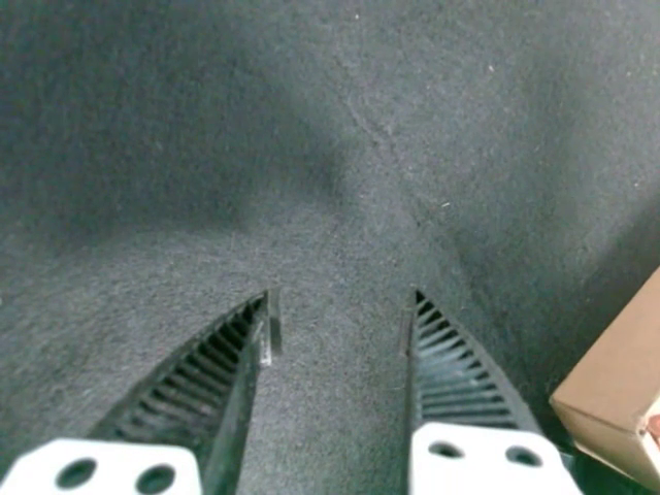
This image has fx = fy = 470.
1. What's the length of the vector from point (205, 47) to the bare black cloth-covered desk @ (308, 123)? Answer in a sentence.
The direct distance between point (205, 47) and the bare black cloth-covered desk @ (308, 123) works out to 3.9 centimetres.
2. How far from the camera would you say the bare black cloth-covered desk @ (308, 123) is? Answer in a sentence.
In this image, the depth of the bare black cloth-covered desk @ (308, 123) is roughly 15.7 centimetres.
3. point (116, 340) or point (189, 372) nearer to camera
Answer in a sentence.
In the comparison between point (116, 340) and point (189, 372), the closer to the camera is point (189, 372).
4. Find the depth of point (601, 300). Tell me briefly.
The camera's distance to point (601, 300) comes out to 20.0 centimetres.
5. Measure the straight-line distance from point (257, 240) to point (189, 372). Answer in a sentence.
The actual distance between point (257, 240) and point (189, 372) is close to 6.2 centimetres.
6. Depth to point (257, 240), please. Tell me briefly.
Point (257, 240) sits 15.1 centimetres from the camera.
